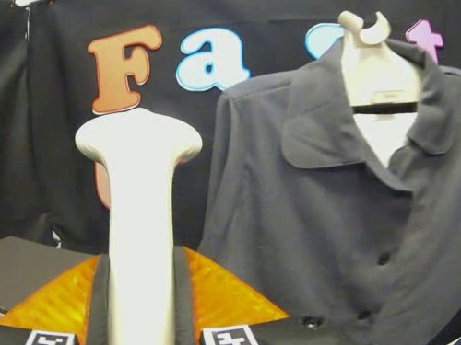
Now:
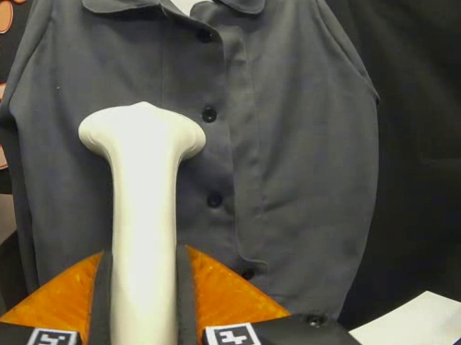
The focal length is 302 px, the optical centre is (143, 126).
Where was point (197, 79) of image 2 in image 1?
[383, 230]
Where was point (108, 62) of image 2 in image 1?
[310, 219]
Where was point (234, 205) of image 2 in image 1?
[376, 317]
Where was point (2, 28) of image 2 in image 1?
[140, 79]
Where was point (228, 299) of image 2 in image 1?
on the gripper
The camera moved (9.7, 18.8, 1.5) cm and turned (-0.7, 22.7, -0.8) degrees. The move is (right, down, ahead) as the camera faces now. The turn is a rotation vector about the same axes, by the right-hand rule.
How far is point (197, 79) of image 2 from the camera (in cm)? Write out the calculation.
Match in image 1: (383, 230)
Lens distortion: too large to triangulate
Estimated depth ≈ 30.7 cm
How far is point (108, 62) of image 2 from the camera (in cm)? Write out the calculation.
Match in image 1: (310, 219)
Lens distortion: too large to triangulate
Estimated depth ≈ 30.9 cm
